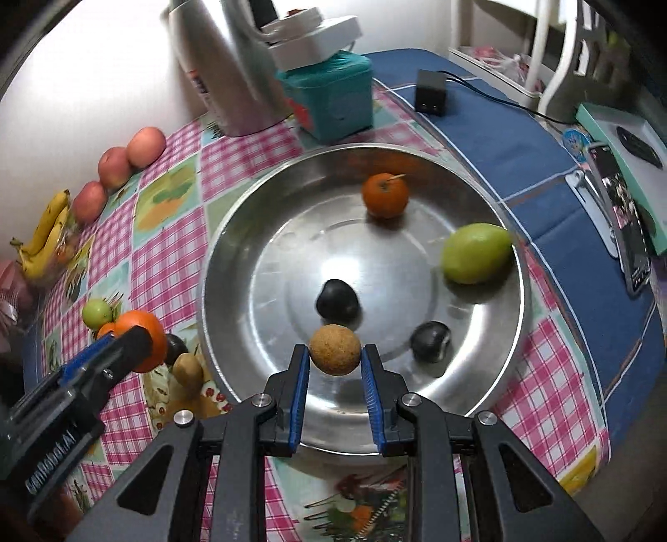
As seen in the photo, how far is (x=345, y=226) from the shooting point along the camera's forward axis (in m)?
0.206

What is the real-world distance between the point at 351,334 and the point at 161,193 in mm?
321

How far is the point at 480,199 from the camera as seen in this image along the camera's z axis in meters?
0.161

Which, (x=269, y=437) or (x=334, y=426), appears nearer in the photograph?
(x=269, y=437)

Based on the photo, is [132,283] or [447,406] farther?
[132,283]

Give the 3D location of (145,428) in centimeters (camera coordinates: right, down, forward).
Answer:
(-18.7, 14.2, 17.5)

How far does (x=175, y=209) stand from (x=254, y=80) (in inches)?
7.13

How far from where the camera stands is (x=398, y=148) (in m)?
0.186

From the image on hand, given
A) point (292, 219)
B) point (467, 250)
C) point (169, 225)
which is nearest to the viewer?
point (467, 250)

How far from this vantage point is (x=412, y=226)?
195mm

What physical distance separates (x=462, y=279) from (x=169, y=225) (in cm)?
30.1

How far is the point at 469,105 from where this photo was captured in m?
0.241

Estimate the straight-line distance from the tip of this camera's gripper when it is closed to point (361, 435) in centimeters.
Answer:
6.0

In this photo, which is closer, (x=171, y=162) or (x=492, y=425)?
(x=492, y=425)

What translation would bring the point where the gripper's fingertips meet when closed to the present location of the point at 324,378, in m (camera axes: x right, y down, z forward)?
(-0.007, 0.027, 0.041)

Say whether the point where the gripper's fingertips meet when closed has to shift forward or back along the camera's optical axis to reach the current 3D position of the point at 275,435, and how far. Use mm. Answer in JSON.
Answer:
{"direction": "back", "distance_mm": 62}

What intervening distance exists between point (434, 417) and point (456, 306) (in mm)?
119

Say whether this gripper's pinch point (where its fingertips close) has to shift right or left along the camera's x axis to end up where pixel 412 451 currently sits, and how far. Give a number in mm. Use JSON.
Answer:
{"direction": "right", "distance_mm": 23}

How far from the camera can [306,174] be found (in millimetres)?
204

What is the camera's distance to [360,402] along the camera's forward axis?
0.525 ft

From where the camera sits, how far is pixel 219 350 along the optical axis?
161 millimetres

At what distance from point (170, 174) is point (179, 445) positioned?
363 millimetres

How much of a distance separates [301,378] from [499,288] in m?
0.145

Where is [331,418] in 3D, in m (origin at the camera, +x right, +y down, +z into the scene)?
(-0.001, 0.088, 0.156)

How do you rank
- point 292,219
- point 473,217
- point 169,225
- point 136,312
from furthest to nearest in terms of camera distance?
point 169,225 → point 292,219 → point 473,217 → point 136,312

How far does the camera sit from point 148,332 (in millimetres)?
107

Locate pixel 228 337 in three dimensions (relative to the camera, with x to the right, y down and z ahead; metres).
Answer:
(-0.075, 0.036, 0.173)
